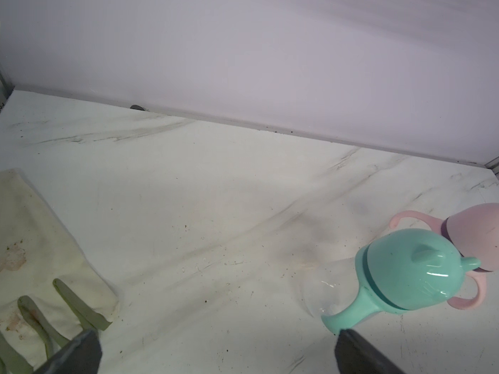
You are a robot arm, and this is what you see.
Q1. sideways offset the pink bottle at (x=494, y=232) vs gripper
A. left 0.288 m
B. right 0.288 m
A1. B

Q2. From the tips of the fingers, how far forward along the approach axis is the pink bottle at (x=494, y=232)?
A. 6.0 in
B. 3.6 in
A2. A

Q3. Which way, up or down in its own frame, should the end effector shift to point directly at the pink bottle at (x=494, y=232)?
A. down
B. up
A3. A

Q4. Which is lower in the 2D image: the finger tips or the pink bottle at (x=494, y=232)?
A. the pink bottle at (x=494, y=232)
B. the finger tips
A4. B

